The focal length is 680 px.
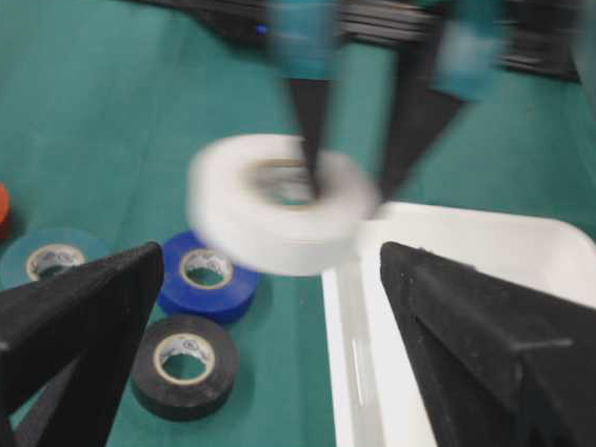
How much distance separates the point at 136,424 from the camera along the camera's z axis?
39.3 cm

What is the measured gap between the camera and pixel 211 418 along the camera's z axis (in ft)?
1.330

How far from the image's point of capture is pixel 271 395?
1.389 ft

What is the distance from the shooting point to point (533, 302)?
105 mm

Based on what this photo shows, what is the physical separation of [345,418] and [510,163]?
1.157 feet

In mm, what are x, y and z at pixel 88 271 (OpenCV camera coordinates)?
(-38, 9, 124)

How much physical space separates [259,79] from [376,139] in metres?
0.128

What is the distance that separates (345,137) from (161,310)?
10.02 inches

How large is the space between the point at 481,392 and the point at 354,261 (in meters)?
0.394

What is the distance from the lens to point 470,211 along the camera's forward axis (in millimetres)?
520

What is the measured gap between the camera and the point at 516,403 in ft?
0.291

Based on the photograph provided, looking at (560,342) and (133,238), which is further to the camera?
(133,238)

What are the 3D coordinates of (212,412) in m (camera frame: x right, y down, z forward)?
(-0.051, 0.113, 0.405)

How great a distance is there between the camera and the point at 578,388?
7.9cm

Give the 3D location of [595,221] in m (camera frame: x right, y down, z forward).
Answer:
(0.262, -0.002, 0.607)

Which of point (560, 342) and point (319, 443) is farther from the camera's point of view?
point (319, 443)

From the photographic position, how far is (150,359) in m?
0.404

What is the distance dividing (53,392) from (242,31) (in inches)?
23.68

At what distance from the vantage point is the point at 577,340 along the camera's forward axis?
0.296 feet

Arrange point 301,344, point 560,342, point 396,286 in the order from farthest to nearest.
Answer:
point 301,344 → point 396,286 → point 560,342

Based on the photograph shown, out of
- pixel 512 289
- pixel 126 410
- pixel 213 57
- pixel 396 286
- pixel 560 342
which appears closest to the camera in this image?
pixel 560 342

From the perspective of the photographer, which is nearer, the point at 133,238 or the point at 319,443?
the point at 319,443

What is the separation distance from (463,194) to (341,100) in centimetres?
15.1
